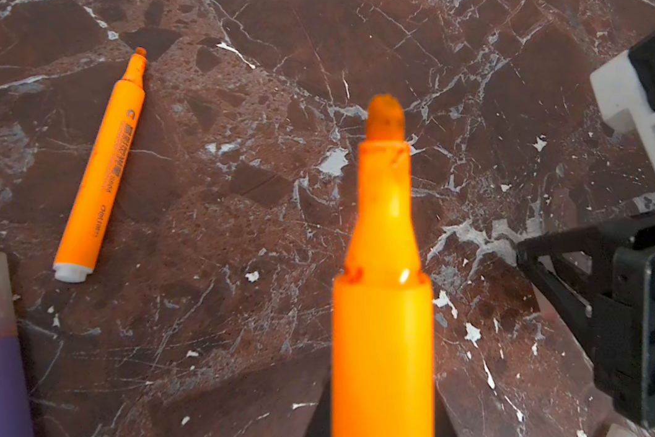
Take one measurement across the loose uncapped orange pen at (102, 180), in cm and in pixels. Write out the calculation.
Real size ≈ 11.9 cm
Opposite edges: (68, 281), (146, 55)
Size in the image = √((146 - 68)² + (281 - 55)²) = 239 px
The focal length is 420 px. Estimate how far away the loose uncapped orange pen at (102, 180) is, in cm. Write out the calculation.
Distance from the camera = focal length × real size / size in the image = 420 × 11.9 / 239 = 20.9 cm
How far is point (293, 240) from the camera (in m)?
0.23
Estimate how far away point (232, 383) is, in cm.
19.8
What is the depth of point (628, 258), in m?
0.16
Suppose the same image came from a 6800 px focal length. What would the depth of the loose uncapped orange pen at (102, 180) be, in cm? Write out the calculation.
Distance from the camera = focal length × real size / size in the image = 6800 × 11.9 / 239 = 338.6 cm
